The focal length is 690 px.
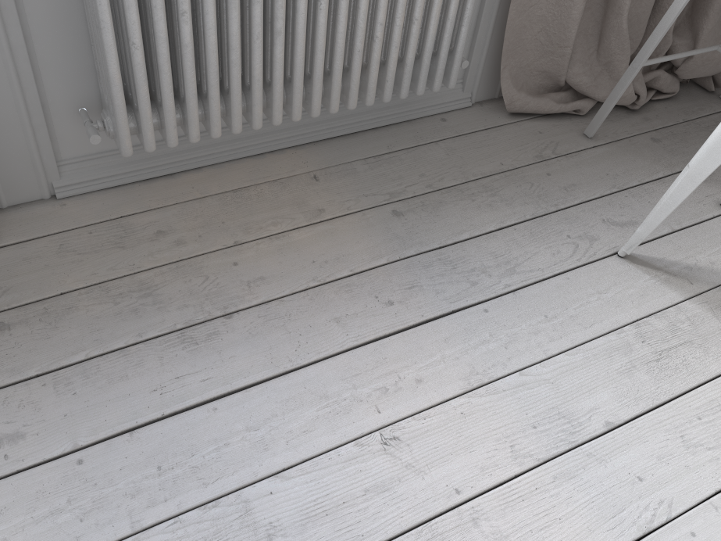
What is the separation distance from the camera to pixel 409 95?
1856 mm

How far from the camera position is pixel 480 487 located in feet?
3.75

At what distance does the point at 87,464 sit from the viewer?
110 cm

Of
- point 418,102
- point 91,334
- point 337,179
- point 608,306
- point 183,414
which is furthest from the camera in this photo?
point 418,102

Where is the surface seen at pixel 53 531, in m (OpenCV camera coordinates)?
(-0.45, 0.38, 1.02)

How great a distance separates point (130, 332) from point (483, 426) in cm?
67

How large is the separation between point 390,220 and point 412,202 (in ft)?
0.28

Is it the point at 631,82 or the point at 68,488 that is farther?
the point at 631,82

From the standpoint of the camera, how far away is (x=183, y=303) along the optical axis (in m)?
1.35

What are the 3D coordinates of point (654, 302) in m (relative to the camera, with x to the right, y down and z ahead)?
(0.63, 0.07, 1.49)

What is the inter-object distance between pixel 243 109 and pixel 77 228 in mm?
436

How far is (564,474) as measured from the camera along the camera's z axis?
1.18m

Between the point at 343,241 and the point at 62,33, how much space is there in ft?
2.25

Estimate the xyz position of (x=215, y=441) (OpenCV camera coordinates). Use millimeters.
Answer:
(-241, 283, 1149)

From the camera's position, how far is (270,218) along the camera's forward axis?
1.54m

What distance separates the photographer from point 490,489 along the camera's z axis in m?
1.15

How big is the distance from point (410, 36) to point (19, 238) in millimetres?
947

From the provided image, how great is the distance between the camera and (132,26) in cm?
123

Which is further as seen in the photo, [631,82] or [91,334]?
[631,82]

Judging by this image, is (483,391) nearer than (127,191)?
Yes

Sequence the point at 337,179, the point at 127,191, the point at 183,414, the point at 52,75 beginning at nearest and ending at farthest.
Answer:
the point at 183,414 < the point at 52,75 < the point at 127,191 < the point at 337,179

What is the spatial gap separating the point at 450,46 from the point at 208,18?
2.11ft

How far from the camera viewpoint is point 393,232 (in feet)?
5.09
